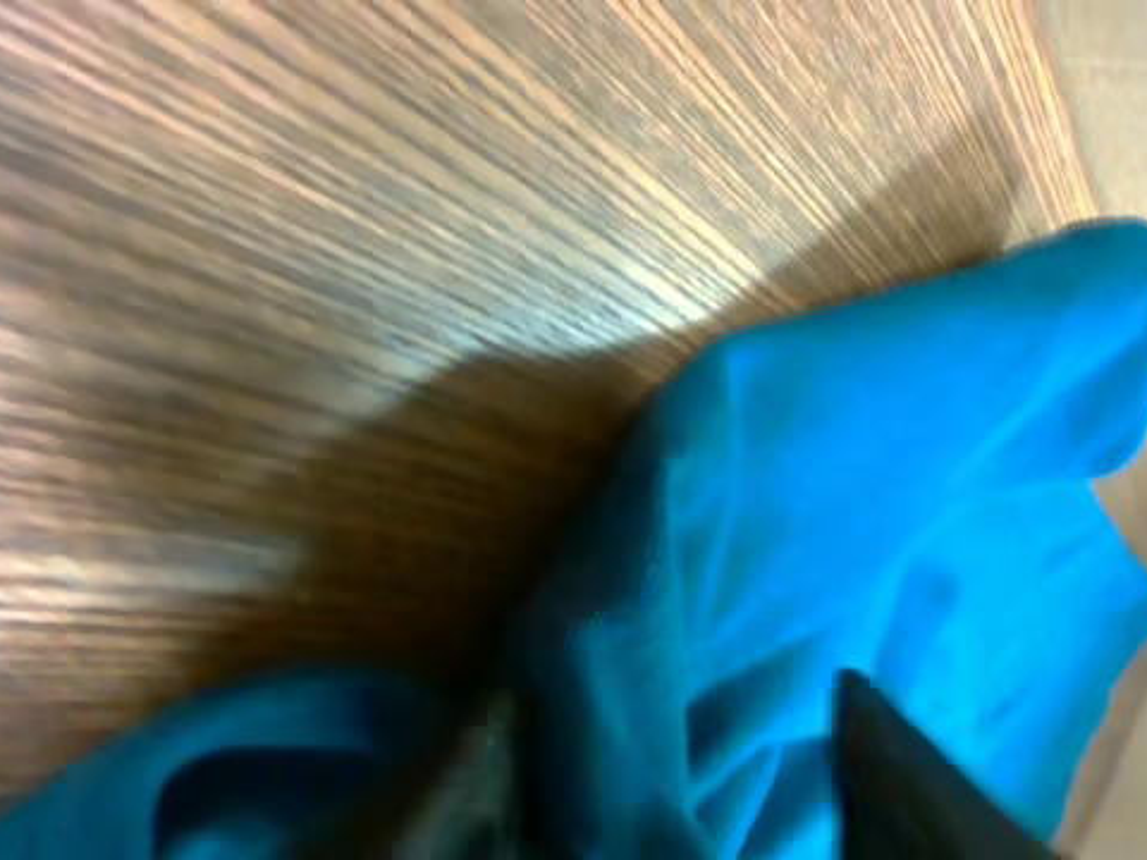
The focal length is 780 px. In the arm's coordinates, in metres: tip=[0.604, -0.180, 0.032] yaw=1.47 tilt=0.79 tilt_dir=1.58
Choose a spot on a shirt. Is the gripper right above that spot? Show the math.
Shirt: pixel (873, 478)
Spot straight below the gripper: (617, 665)
Error right in the picture ≈ 0.078 m
Error up in the picture ≈ -0.001 m
Picture right, in the arm's axes = (cos(yaw), sin(yaw)) = (cos(1.47), sin(1.47)) = (0.101, 0.995)
Picture up, in the arm's axes = (-sin(yaw), cos(yaw)) = (-0.995, 0.101)
Move = error right × picture right + error up × picture up = 0.078 × (0.101, 0.995) + (-0.001) × (-0.995, 0.101) = (0.009, 0.078) m
New position = tip + move = (0.604, -0.180) + (0.009, 0.078) = (0.613, -0.102) m
Distance to move = √(0.009² + 0.078²) = 0.079 m
Lined up (within 0.02 m)? 0.079 ≥ 0.02, so no
